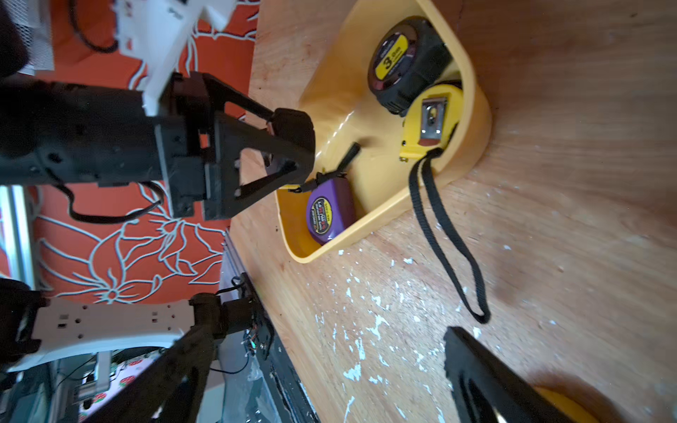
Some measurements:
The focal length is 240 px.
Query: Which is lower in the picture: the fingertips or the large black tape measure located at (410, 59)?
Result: The fingertips.
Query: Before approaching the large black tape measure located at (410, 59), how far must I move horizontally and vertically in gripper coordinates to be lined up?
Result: 0.061 m to the right and 0.101 m up.
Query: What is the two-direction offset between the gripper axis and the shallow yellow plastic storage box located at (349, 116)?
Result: 0.020 m to the right and 0.048 m up.
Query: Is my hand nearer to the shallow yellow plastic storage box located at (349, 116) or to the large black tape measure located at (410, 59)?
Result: The large black tape measure.
